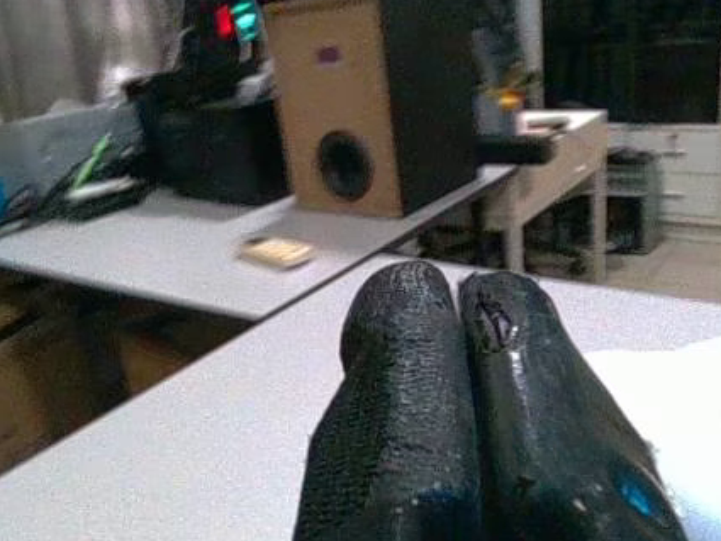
Say the depth of point (48, 200). Reply in plain English.
The camera is 129.5 cm from point (48, 200).
Is point (380, 356) or point (326, 150) the nearer one? Reply in plain English.
Point (380, 356) is nearer.
the depth at point (272, 282)? Reply in plain English.
89.4 cm from the camera.
If I drew a straight line from point (340, 85) to point (380, 356), how long would it be? Reply in plain English.
I'd say 99.0 cm.
